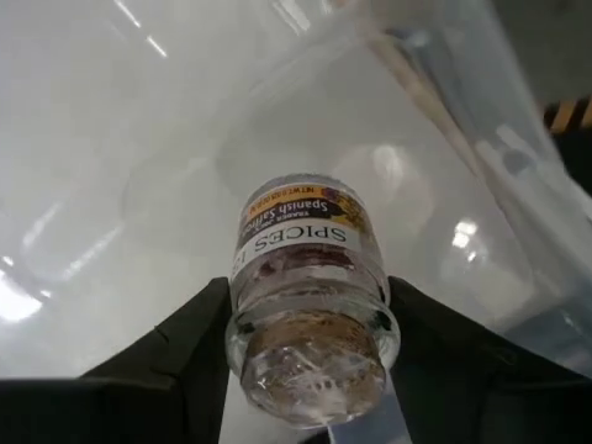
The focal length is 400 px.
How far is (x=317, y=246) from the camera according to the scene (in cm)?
8.7

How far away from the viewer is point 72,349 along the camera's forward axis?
280 millimetres

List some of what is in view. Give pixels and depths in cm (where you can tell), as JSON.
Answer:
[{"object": "clear bin", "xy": [453, 112]}, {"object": "round tan-topped jar", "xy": [305, 296], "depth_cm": 7.8}]

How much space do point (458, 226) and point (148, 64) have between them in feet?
0.60

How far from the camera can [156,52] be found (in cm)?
19.5

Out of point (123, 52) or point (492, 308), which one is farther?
point (492, 308)

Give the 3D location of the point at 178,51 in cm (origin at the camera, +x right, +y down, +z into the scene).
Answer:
(-5.8, -8.4, 19.4)

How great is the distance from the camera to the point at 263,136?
208 mm

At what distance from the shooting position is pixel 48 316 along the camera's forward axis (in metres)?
0.27

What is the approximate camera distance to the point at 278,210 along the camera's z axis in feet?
0.33

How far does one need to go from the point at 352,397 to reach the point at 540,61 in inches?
7.14

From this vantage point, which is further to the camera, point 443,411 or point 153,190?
point 153,190

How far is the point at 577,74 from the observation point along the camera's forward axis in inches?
7.36

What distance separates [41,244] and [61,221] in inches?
0.98

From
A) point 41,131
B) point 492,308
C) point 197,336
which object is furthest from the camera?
point 492,308

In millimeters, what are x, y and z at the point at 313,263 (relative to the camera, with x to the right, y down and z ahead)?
(4, 9, 84)

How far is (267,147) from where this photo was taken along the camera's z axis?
0.689ft

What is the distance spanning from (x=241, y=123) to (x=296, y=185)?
0.11m
